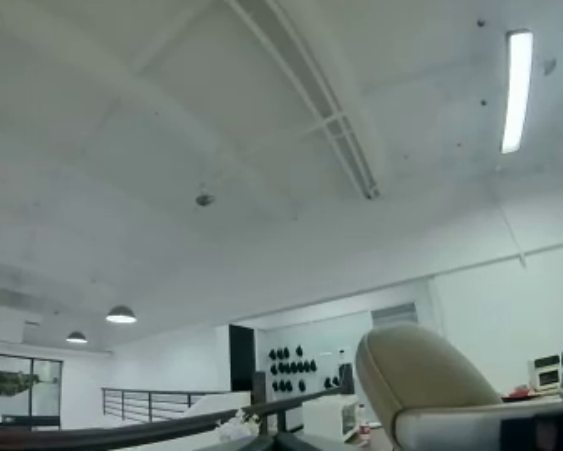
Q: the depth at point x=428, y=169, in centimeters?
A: 309.7cm
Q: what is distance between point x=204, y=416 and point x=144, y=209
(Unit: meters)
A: 3.082m
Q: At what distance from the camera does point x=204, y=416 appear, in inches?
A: 33.5in
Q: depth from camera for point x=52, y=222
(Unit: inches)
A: 117.0in
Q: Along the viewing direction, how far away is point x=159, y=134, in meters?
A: 2.499m
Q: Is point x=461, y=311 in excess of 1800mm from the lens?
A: yes
